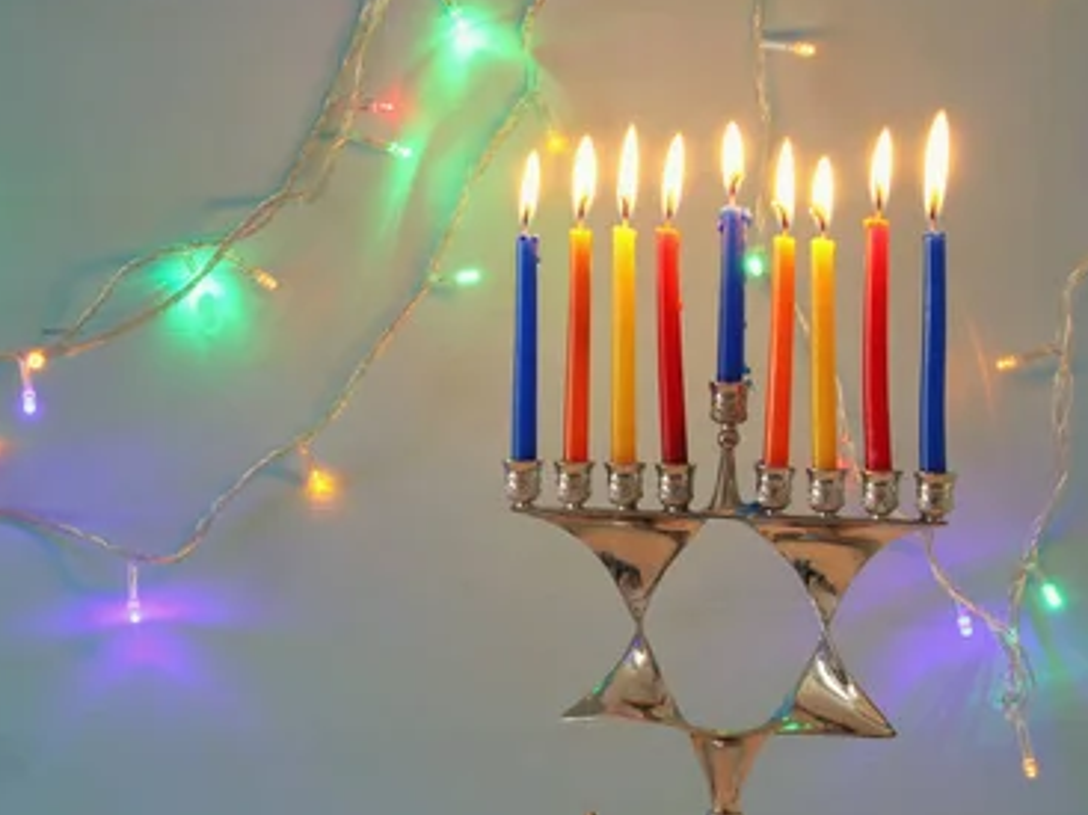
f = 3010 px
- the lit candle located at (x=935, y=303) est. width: 8 millimeters.
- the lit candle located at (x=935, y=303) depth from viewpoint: 1095 millimeters.
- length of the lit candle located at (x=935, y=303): 129 millimeters.
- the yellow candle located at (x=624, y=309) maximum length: 125 millimeters.
